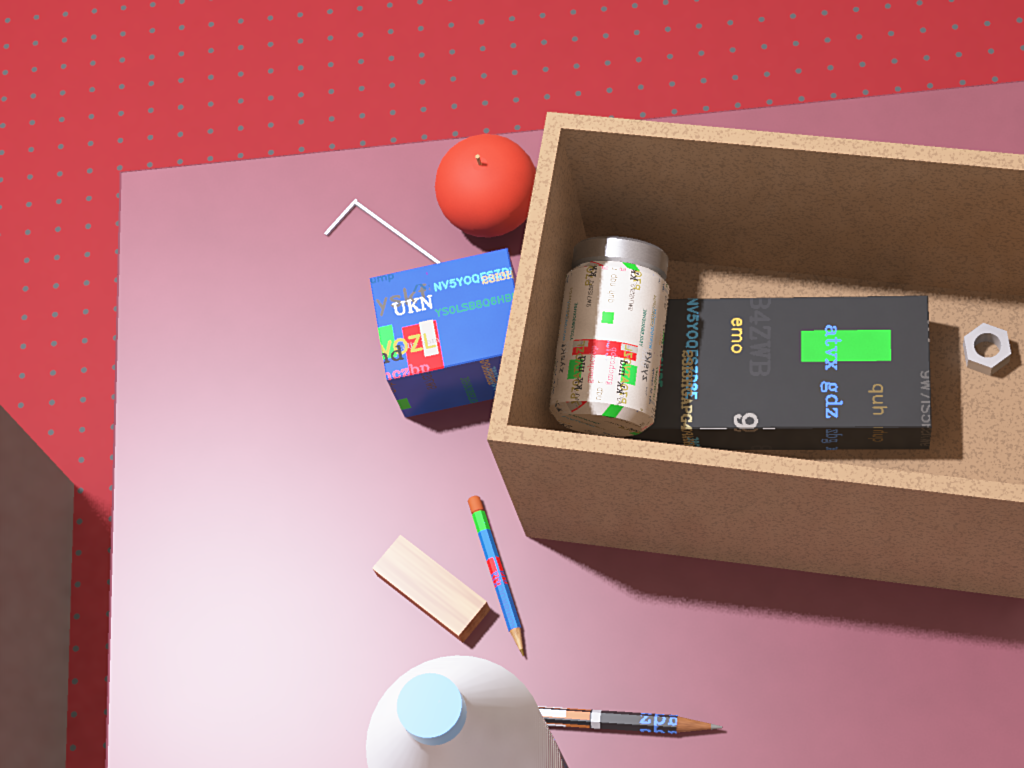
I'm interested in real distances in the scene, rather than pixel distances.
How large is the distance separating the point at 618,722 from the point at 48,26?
1231mm

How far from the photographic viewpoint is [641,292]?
1.332 meters

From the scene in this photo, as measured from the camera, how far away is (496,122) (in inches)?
86.30

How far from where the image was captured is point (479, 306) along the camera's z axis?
4.538 ft

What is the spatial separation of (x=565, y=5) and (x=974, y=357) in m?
0.946

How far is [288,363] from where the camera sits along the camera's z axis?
1457 millimetres

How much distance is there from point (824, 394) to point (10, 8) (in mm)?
1238

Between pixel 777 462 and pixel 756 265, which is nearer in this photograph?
pixel 777 462

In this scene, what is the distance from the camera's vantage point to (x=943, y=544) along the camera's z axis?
1.272 metres

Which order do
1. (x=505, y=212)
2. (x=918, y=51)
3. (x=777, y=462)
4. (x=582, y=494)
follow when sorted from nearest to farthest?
(x=777, y=462)
(x=582, y=494)
(x=505, y=212)
(x=918, y=51)

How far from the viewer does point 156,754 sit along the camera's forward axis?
1.373m

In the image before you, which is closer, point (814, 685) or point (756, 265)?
point (814, 685)

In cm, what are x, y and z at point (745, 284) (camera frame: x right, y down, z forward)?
(14.6, -6.2, 143.3)

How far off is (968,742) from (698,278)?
33.2 cm

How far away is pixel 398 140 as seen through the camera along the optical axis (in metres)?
2.199

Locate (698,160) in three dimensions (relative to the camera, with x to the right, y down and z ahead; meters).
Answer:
(0.106, -0.127, 1.310)

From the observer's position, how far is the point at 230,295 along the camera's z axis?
58.29 inches
